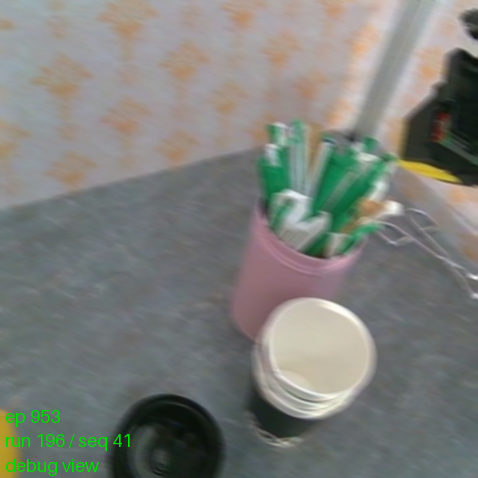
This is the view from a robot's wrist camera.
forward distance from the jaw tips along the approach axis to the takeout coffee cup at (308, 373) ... 247 millimeters.
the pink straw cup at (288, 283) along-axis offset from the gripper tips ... 342 millimeters.
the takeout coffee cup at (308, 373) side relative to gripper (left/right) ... Right.
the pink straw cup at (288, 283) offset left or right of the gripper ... Right: 24 millimeters.
